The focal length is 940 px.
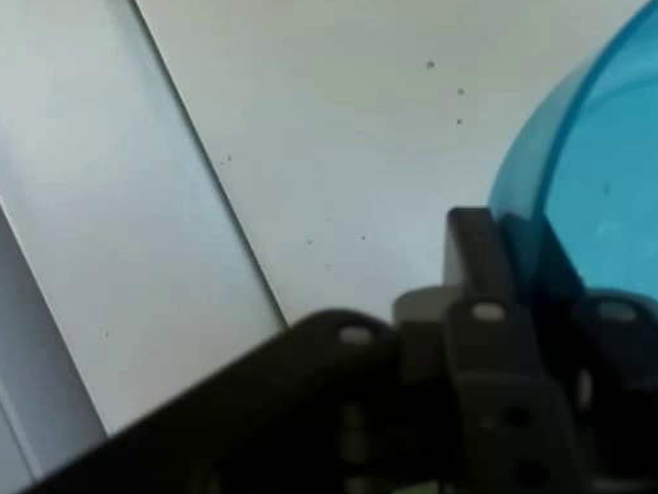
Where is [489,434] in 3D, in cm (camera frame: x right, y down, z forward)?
(1.6, 1.9, 9.6)

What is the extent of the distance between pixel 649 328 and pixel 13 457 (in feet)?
1.155

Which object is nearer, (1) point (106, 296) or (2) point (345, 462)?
(2) point (345, 462)

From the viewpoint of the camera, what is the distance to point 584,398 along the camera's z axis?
130mm

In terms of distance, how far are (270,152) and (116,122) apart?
6.3cm

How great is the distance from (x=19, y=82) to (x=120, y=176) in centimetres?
5.6

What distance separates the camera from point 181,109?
355 millimetres

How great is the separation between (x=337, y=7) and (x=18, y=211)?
0.151 meters

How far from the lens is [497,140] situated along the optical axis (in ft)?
1.050

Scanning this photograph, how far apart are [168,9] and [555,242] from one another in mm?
236

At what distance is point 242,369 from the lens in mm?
115

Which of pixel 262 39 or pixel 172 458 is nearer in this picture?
pixel 172 458

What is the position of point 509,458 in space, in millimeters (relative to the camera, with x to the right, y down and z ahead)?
(17, 20, 93)

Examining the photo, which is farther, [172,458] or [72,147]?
[72,147]

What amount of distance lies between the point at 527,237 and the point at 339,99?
189mm

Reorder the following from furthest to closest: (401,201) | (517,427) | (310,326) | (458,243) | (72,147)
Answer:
(72,147) > (401,201) > (458,243) > (310,326) > (517,427)

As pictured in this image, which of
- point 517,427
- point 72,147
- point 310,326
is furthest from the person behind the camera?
point 72,147

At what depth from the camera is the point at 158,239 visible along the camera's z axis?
36.1 cm

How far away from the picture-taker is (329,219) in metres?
0.341

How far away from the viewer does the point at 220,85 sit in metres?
0.346

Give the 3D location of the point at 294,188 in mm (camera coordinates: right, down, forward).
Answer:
(-13, -22, 343)

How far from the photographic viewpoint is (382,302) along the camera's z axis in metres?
0.340

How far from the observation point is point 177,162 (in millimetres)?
355
